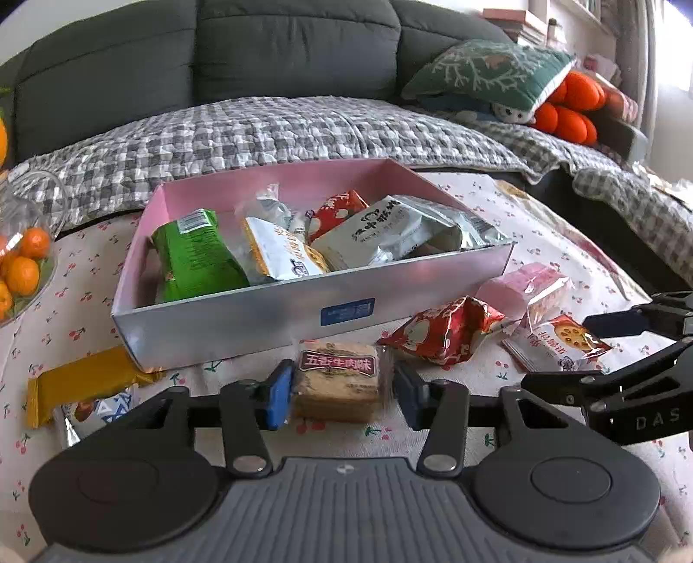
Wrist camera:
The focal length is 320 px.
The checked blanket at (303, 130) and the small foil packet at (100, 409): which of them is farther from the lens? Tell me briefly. My answer is the checked blanket.
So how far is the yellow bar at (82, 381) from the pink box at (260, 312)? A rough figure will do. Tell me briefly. Around 12cm.
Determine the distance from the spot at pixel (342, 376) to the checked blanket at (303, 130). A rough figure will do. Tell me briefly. Estimated: 33cm.
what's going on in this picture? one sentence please a black robot gripper is reaching toward a small wrapped snack on a table covered with a patterned cloth, with more snacks around and inside a pink box and a dark sofa behind.
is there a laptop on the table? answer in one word no
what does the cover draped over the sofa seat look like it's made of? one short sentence it looks like it's made of quilted checkered fabric.
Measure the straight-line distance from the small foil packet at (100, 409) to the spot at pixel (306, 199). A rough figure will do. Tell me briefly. 27cm or so.
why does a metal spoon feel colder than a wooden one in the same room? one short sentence metal conducts heat away from your hand faster than wood does.
